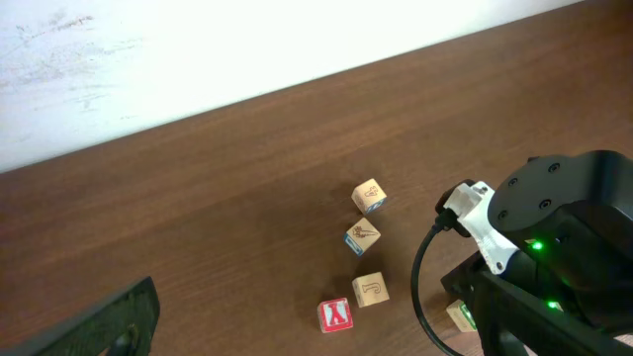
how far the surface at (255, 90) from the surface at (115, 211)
About 25.9 cm apart.
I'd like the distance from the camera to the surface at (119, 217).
Roughly 40.2 cm.
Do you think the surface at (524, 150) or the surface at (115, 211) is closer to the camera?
Looks like the surface at (115, 211).
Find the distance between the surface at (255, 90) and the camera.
It's about 50.1 cm away.
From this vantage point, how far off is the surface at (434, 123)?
Roughly 51.0 cm from the viewpoint.
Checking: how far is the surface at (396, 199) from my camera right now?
Depth: 44.3 cm.
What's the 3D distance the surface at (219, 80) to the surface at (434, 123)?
About 33.5 cm, straight-line.
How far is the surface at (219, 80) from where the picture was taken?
Its depth is about 45.6 cm.
